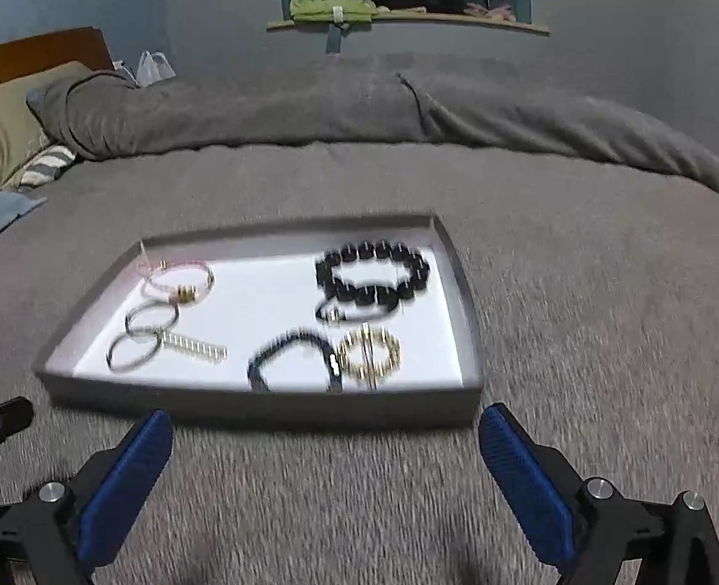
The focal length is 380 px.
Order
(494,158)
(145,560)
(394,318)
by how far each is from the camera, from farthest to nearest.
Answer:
(494,158), (394,318), (145,560)

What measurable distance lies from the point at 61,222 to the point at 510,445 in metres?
0.705

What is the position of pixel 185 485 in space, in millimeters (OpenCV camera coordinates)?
(-87, 99, 164)

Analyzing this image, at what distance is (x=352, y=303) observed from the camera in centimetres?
28.1

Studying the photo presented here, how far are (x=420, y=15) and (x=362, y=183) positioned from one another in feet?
6.182

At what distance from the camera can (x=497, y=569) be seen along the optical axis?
121mm

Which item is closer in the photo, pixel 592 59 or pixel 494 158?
pixel 494 158

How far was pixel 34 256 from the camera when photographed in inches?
16.23

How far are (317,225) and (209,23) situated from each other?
2.291 m

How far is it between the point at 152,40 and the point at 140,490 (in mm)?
2435

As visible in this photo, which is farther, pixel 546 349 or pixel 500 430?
pixel 546 349

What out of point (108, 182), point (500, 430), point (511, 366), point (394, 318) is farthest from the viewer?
point (108, 182)

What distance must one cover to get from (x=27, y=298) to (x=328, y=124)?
0.571 m

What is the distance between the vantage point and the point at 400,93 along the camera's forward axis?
643 millimetres

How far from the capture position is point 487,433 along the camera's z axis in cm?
10.6

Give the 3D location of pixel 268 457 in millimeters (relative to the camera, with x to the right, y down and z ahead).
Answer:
(-45, 84, 179)

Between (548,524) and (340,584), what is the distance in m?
0.102

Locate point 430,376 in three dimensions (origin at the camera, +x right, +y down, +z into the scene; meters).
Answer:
(0.042, 0.049, 0.221)

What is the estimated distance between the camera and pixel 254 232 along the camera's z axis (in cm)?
33.6

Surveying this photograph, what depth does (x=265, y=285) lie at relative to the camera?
31.1 cm

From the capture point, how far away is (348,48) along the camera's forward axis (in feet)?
6.128

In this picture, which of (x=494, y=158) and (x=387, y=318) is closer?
(x=387, y=318)

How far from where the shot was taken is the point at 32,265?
1.279ft
